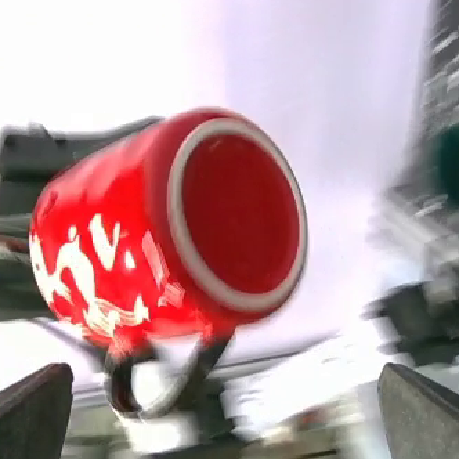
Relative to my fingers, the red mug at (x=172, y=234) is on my left.
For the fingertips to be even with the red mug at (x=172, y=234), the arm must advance 4.9 cm.
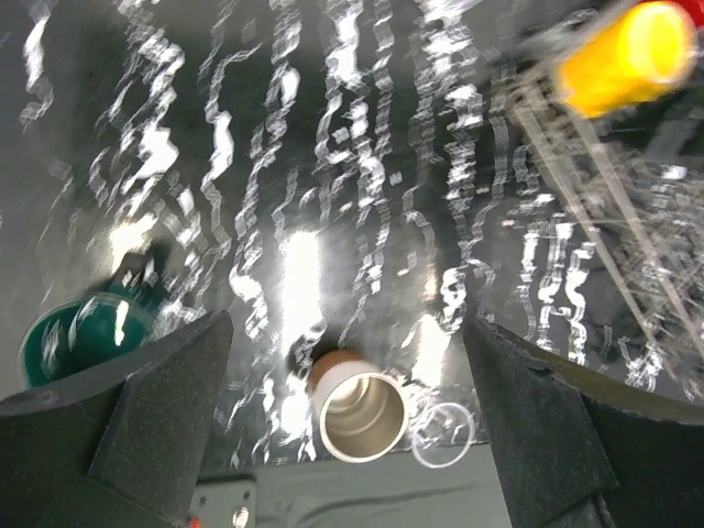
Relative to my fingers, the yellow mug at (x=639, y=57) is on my right.
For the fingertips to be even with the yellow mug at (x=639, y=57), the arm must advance 31.6 cm.
